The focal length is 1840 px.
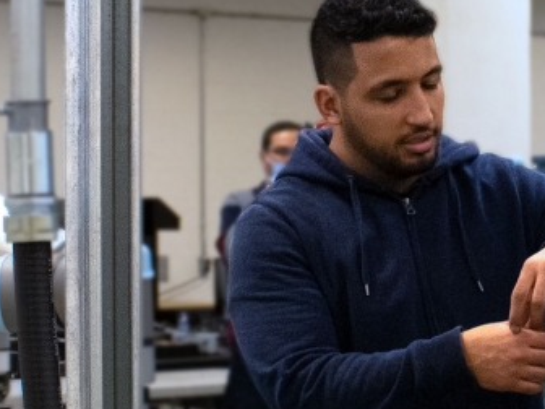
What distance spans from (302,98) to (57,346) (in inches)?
334

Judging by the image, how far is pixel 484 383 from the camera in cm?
176

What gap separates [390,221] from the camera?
81.9 inches

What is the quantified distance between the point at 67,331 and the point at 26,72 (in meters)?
0.14

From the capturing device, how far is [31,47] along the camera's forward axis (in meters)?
0.89

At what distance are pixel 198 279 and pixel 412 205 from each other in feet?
23.1

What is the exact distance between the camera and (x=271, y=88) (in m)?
9.31

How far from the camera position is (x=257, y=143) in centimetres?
918

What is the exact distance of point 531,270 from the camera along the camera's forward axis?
152 centimetres

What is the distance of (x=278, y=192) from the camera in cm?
210

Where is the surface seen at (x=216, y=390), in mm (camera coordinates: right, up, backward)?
(-194, -663, -6635)

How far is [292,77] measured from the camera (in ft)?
30.9

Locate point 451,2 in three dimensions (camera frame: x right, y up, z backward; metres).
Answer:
(0.56, 0.64, -5.78)

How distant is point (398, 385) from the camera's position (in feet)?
5.99

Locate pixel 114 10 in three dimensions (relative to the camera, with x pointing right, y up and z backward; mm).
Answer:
(-78, 97, -945)
